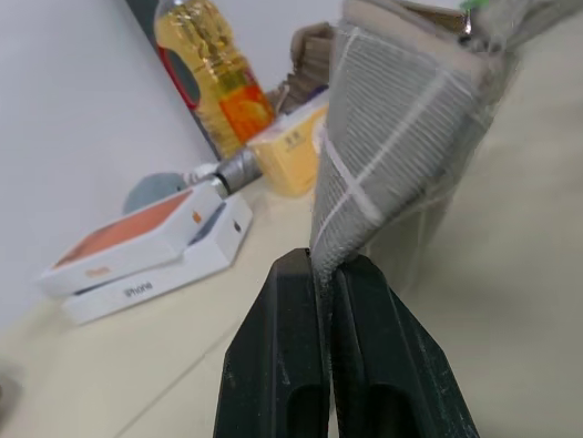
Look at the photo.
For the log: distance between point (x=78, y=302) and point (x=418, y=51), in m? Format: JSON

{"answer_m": 0.398}

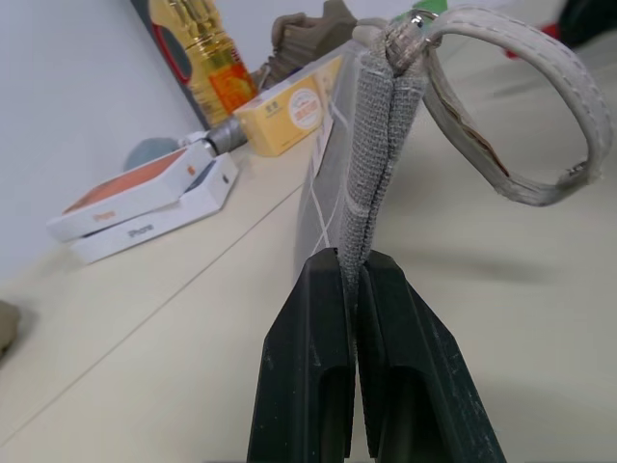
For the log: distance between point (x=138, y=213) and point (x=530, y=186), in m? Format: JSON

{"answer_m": 0.361}

